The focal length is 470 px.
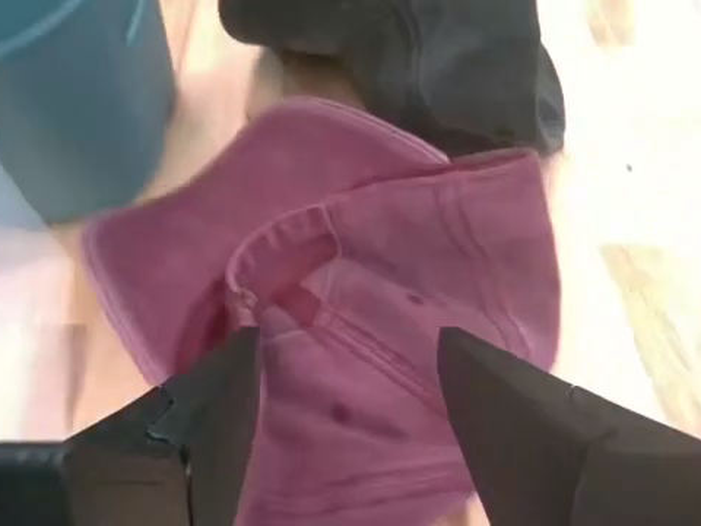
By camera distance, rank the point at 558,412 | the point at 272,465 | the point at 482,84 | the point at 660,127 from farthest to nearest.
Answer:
1. the point at 660,127
2. the point at 482,84
3. the point at 272,465
4. the point at 558,412

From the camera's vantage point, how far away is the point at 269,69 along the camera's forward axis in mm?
339

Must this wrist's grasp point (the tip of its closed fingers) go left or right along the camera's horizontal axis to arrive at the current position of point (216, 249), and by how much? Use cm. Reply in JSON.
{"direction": "left", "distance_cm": 6.9}

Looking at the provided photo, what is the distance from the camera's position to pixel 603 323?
23.6cm

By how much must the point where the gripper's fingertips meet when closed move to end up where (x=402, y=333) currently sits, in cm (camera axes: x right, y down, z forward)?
(2.3, 1.3, 11.3)

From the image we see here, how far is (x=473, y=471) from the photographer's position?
8.9 centimetres

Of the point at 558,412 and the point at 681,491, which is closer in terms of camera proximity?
the point at 681,491

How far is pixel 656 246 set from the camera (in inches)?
10.16

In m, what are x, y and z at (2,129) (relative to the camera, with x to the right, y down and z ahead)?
(-0.150, -0.058, 0.190)

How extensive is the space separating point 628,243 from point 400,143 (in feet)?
0.443

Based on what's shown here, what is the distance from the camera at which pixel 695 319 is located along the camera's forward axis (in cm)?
23.7

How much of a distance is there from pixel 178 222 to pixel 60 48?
90 millimetres

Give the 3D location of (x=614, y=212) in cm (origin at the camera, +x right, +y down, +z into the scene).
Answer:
(14.3, -2.7, 27.0)

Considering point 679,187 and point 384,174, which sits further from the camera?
point 679,187

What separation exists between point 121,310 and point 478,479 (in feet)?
0.566

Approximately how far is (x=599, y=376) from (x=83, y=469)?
0.234 metres

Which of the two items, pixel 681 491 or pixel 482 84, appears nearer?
pixel 681 491

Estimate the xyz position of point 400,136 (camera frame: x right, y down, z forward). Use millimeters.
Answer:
(23, -59, 223)

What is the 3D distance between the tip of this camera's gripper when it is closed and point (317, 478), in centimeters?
11.0

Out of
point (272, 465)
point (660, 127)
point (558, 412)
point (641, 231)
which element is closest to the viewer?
point (558, 412)

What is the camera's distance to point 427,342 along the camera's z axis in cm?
22.0

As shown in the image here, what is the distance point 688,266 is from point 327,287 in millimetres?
182

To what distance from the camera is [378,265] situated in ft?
0.778

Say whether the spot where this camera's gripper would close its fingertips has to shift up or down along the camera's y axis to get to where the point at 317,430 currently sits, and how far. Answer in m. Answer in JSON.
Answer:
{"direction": "down", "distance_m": 0.052}

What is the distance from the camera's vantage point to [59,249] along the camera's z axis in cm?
26.0

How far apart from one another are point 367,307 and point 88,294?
6.02 inches

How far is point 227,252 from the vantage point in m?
0.238
